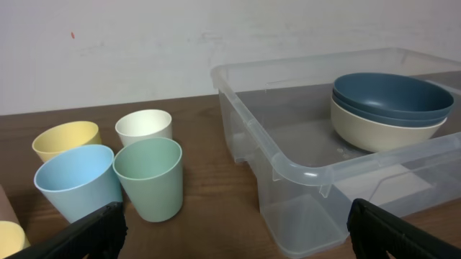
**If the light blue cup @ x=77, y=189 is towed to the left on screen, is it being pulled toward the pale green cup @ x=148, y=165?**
No.

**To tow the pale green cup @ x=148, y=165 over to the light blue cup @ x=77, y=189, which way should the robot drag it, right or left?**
Left.

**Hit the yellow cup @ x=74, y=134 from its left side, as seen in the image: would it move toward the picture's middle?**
Yes.

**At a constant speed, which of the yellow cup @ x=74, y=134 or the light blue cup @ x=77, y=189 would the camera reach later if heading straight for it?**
The yellow cup.

